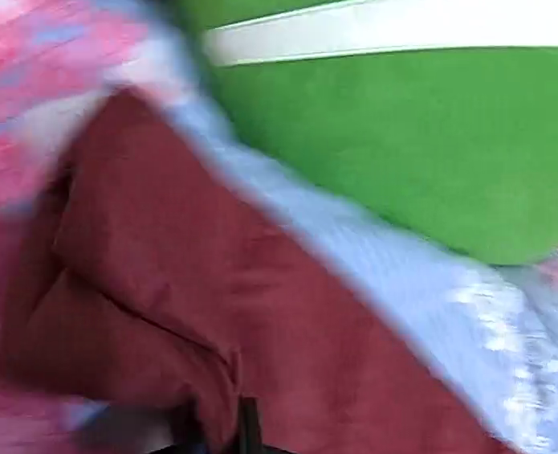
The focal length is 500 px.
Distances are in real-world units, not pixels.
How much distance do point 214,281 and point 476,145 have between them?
0.479ft

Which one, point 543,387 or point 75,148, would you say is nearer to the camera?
point 75,148

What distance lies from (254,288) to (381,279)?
0.07 metres

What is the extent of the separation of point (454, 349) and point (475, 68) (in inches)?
4.93

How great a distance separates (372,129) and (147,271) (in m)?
0.13

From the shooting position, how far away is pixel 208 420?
0.10m

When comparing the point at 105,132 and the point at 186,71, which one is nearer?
the point at 105,132

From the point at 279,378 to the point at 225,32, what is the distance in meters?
0.15

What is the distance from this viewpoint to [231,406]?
10.9cm

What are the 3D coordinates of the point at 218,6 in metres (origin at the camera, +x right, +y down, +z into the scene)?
(-0.025, -0.103, 0.212)

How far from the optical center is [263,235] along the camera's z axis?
0.17 meters

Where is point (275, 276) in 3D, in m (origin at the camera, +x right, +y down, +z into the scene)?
(-0.001, 0.016, 0.166)

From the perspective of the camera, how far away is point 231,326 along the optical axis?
0.458 ft

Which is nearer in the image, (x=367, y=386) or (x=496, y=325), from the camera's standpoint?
(x=367, y=386)

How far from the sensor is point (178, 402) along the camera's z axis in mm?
108

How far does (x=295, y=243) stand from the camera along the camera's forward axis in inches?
7.08

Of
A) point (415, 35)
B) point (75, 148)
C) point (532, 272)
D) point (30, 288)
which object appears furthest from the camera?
point (532, 272)

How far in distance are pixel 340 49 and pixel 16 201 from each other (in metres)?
0.14

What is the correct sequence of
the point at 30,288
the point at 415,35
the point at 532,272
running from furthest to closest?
the point at 532,272, the point at 415,35, the point at 30,288

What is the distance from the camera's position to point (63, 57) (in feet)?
0.56

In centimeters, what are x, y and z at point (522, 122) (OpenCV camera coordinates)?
(11.6, -5.2, 21.3)

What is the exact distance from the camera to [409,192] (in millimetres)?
226

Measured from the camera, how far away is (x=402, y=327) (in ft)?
0.66
